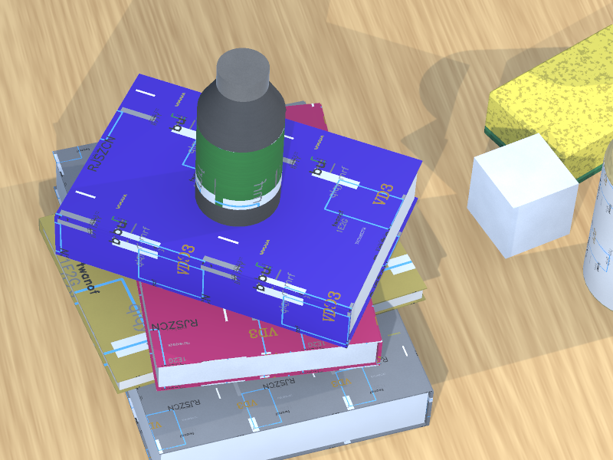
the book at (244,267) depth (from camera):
5.1 feet
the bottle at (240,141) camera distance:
5.0 feet
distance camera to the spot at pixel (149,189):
5.2 feet
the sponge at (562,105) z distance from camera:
5.7 feet
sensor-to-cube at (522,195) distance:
5.5 feet
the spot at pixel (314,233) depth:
5.1 feet
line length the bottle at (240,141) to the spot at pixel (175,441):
0.6 feet
